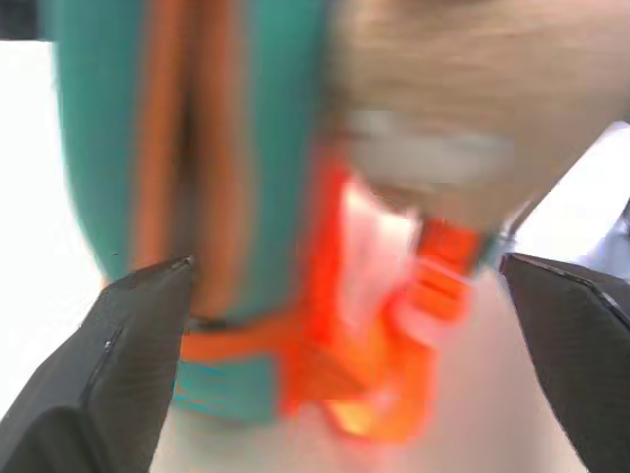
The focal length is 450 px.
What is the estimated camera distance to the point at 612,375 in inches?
2.67

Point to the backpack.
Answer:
(218, 168)

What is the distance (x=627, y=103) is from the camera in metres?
0.095

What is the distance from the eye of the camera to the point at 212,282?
0.109m

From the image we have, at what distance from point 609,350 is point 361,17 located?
7.0 centimetres

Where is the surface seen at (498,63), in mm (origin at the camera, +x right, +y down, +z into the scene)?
(35, -33, 85)

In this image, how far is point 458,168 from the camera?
0.325ft

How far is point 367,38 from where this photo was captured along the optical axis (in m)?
0.084

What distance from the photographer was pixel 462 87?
0.286ft

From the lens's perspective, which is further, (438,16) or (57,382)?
(438,16)

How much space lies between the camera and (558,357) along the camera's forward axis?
82 millimetres

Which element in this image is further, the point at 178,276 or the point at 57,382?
the point at 178,276

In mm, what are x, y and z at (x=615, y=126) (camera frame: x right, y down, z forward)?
(64, -23, 96)

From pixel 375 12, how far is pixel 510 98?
31 mm

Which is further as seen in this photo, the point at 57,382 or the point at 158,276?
the point at 158,276

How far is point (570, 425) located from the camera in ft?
0.256

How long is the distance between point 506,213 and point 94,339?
0.308ft
